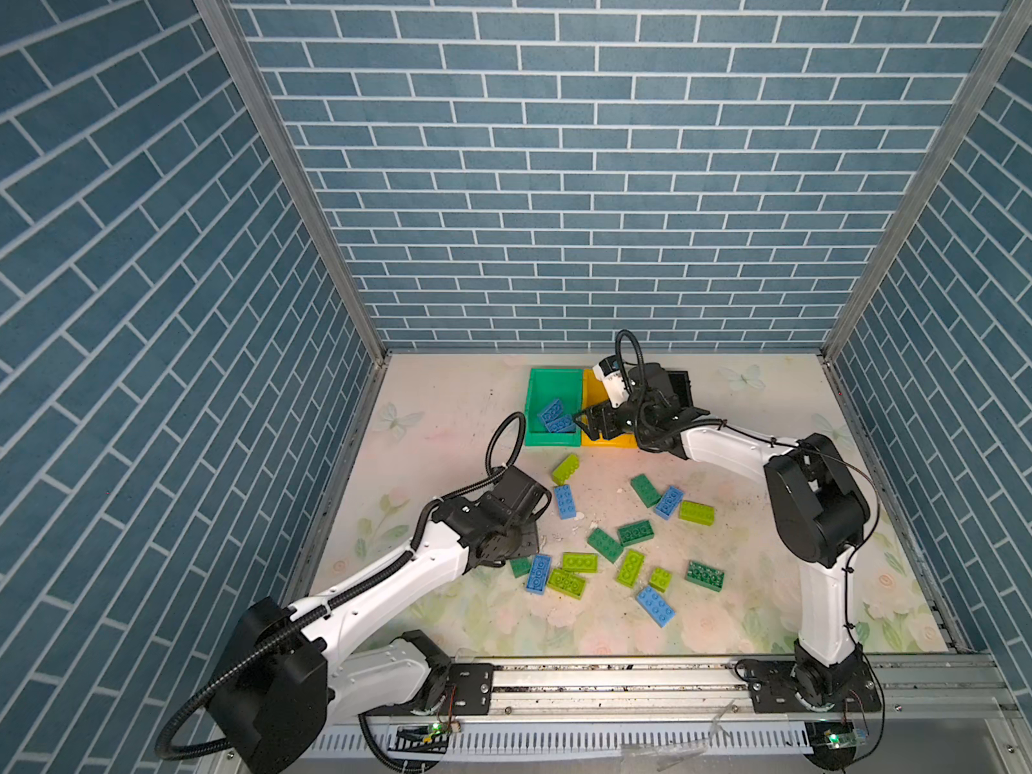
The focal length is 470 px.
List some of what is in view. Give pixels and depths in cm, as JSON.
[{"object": "small lime lego brick", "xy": [661, 579], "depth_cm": 85.3}]
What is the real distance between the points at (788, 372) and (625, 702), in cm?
85.1
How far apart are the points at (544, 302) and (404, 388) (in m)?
0.400
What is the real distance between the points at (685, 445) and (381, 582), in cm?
44.3
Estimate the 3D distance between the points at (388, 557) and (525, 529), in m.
0.274
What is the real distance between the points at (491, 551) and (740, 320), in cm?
87.2
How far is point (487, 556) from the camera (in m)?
0.597
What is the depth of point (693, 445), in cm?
71.1
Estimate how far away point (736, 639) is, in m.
0.810
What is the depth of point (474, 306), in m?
1.162
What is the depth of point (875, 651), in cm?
79.4
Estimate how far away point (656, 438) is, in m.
0.747
